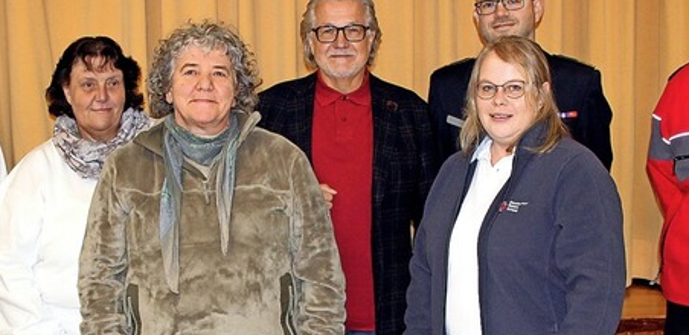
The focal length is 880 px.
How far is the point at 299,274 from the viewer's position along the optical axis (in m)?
2.08

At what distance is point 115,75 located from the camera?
2.40 metres

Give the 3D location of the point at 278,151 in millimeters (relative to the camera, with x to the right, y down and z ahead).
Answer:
(-159, -38, 2091)

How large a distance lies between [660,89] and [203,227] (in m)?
2.90

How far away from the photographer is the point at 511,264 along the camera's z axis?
194 cm

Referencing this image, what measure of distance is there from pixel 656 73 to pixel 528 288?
2576mm

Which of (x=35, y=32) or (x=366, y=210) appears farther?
(x=35, y=32)

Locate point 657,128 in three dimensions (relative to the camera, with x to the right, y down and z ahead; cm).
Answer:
(105, -13, 303)

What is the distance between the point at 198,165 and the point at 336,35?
68 cm

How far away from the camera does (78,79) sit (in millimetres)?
2363

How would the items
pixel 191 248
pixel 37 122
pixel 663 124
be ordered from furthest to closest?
pixel 37 122
pixel 663 124
pixel 191 248

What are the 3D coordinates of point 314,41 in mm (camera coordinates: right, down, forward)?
(-87, -366, 2557)

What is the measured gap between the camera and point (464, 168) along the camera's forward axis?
2.16m

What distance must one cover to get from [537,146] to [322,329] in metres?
0.65

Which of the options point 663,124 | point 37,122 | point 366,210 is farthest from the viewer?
point 37,122

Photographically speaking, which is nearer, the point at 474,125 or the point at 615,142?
the point at 474,125

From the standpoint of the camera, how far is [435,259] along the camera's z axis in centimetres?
211

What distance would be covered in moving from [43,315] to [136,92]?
68 centimetres

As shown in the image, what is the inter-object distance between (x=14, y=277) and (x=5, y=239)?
4.1 inches

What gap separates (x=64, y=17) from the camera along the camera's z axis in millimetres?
3555

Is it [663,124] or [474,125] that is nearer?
[474,125]

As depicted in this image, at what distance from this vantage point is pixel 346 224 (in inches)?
97.4

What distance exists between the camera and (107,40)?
2444mm
